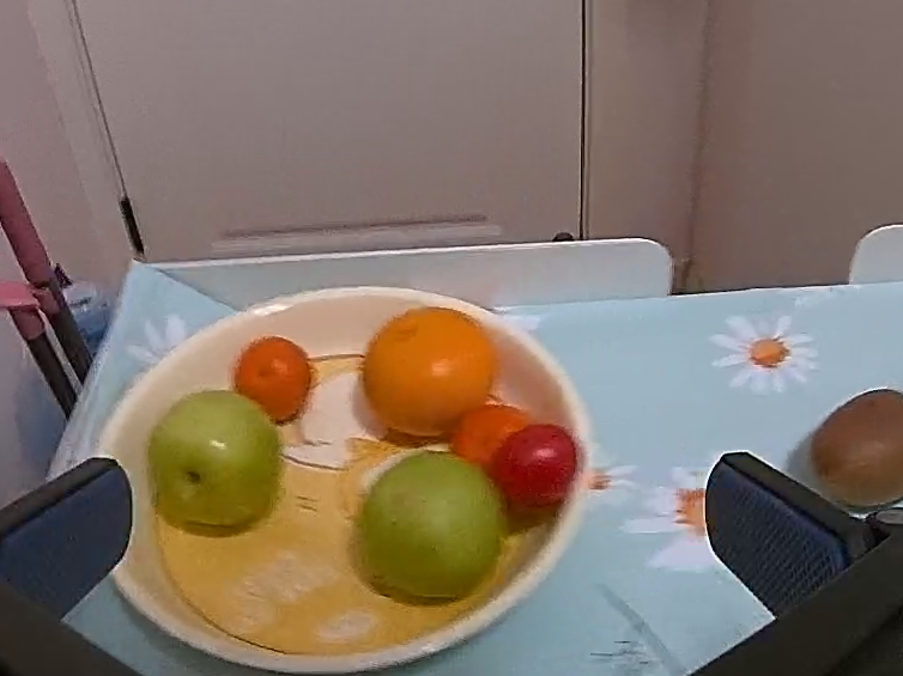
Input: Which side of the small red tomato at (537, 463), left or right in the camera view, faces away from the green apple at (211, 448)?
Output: right
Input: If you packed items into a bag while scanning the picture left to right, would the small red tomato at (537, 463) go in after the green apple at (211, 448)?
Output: yes
